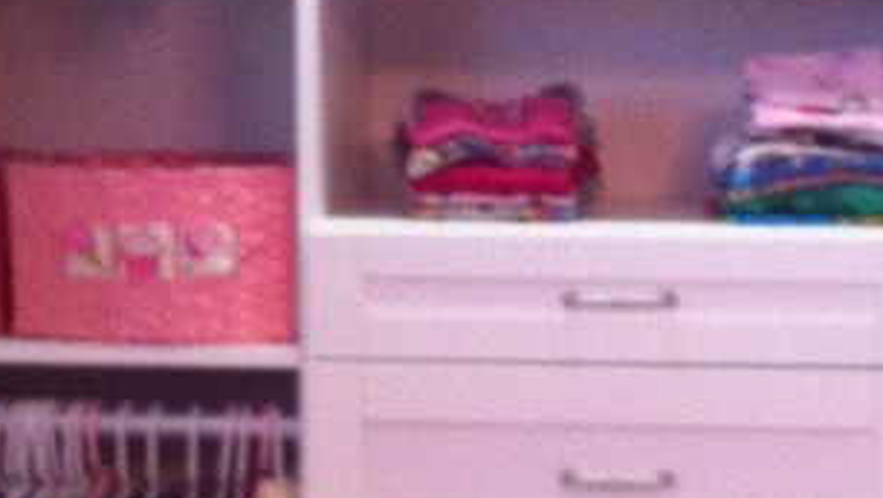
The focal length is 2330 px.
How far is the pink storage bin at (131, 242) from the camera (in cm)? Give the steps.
Endpoints: (7, 252), (296, 252)
Actual size ≈ 33.5 cm
Apparent size = 296 - 7 = 289 px
Distance = focal length * actual size / apparent size = 2330 * 33.5 / 289 = 270.1 cm
